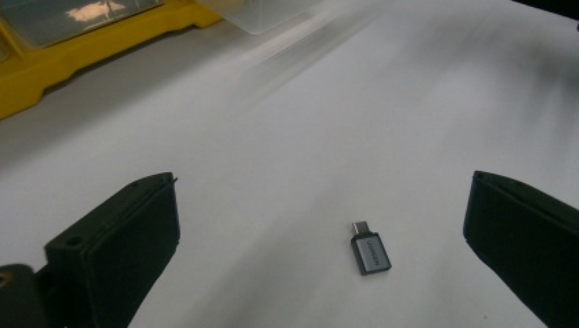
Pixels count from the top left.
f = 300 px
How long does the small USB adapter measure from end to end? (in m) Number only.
0.026

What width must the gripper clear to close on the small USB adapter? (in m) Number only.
0.014

